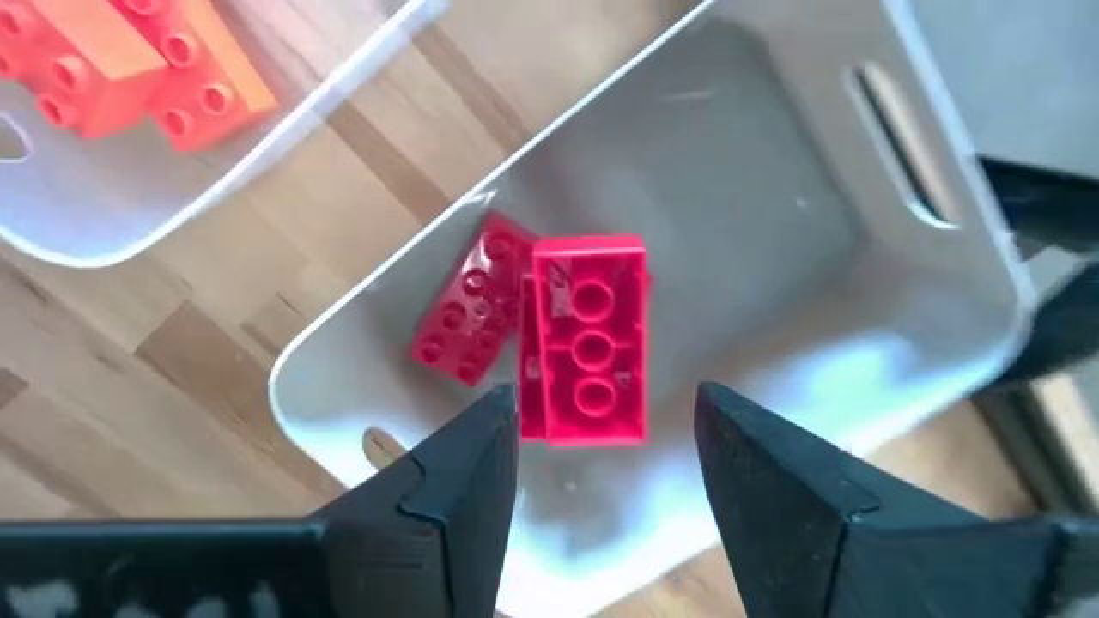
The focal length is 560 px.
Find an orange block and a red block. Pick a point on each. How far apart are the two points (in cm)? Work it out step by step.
Orange block: pixel (78, 57), depth ≈ 15.1 cm
Red block: pixel (589, 266), depth ≈ 15.6 cm
Offset across the image ≈ 15.2 cm
Depth offset = 15.6 − 15.1 = 0.5 cm
Distance = √(offset across the image² + depth offset²) = √(15.2² + 0.5²) = 15.2 cm
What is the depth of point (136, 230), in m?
0.22
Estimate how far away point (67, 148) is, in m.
0.20
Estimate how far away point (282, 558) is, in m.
0.04
